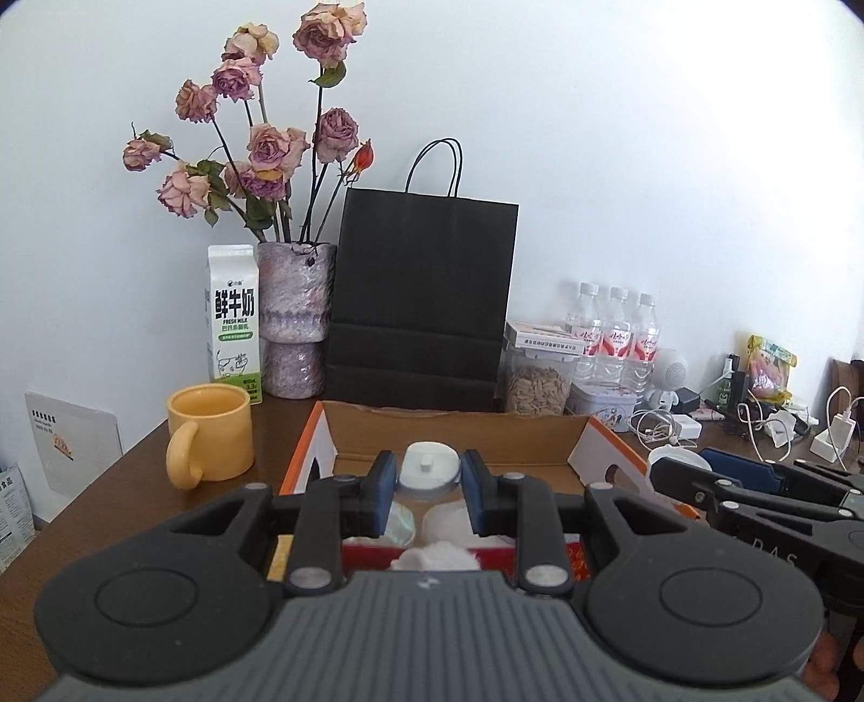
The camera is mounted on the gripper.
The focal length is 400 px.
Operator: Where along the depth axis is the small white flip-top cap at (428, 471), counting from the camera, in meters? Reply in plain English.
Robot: The distance between the lens and the small white flip-top cap at (428, 471) is 0.129 m.
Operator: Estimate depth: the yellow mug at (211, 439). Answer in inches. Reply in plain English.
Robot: The yellow mug at (211, 439) has a depth from the camera of 13.8 in.
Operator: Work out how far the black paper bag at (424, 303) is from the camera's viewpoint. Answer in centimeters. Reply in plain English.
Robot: The depth of the black paper bag at (424, 303) is 57.7 cm.
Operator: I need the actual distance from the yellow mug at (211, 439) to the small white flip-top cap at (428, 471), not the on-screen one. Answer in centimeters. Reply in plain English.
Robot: The distance of the yellow mug at (211, 439) from the small white flip-top cap at (428, 471) is about 31.2 cm.
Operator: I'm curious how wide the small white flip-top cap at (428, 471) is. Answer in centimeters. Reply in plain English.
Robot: The small white flip-top cap at (428, 471) has a width of 1.9 cm.
